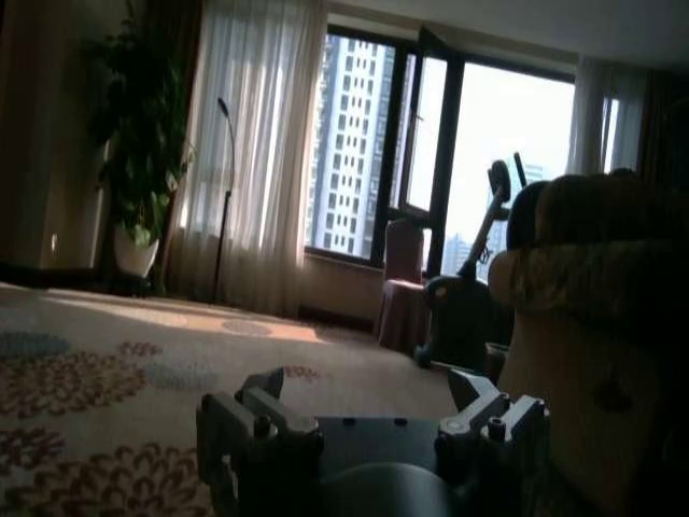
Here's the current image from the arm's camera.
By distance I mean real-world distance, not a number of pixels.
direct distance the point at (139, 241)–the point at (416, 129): 8.2 ft
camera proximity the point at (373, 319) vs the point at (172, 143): The point at (172, 143)
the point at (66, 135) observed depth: 8.4 ft
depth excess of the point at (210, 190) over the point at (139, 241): 2.6 ft
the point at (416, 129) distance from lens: 11.1 ft
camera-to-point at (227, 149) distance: 11.2 ft
